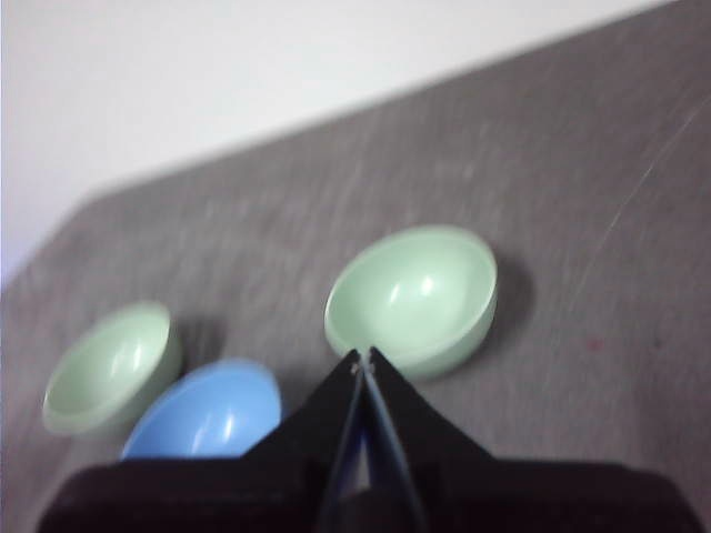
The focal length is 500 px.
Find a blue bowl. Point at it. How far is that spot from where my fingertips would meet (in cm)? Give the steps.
Where the fingertips would meet: pixel (363, 361), depth ≈ 13.4 cm
Blue bowl: pixel (223, 408), depth ≈ 42.0 cm
Forward = object depth - fingertip depth = 42.0 - 13.4 = 28.6 cm
Right of the fingertips ≈ -11.7 cm
Down from the fingertips ≈ 9.4 cm
Straight-line distance = √(forward² + right² + down²) = √(28.6² + (-11.7)² + 9.4²) = 32.3 cm
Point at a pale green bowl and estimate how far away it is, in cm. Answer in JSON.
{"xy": [416, 299], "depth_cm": 43.8}
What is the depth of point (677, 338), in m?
0.324
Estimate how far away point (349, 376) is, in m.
0.111
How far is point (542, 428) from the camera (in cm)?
32.0
